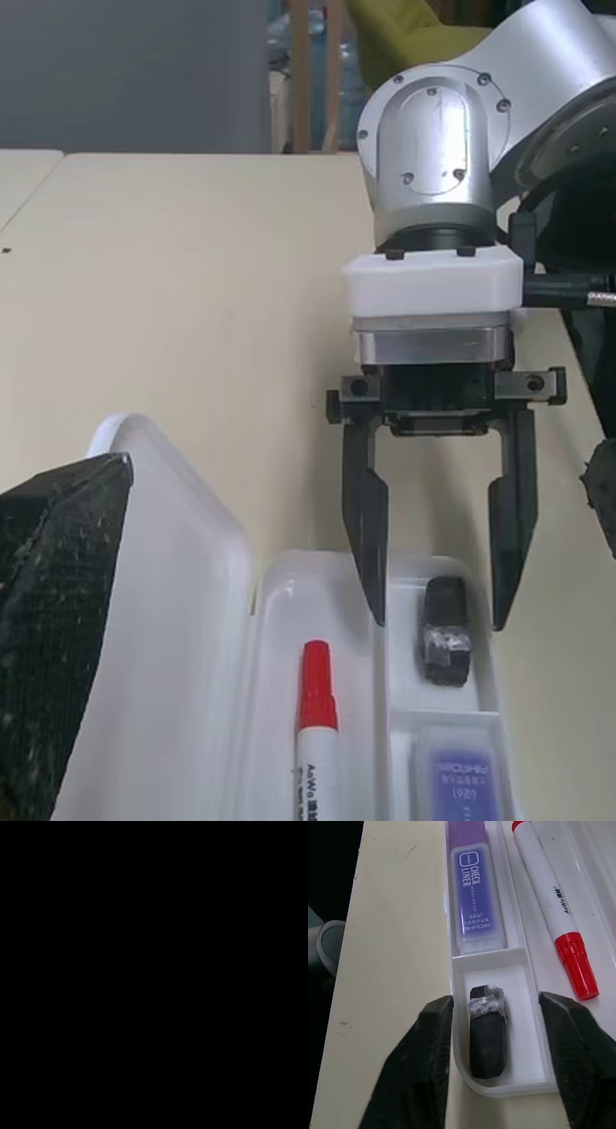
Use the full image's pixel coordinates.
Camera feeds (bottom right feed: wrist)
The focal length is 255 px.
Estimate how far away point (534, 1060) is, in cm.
11.8
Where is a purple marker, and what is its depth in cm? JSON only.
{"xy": [477, 896], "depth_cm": 14.3}
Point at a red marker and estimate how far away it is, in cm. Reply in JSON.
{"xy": [553, 904], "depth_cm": 14.2}
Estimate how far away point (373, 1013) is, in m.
0.141
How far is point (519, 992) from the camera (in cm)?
13.3
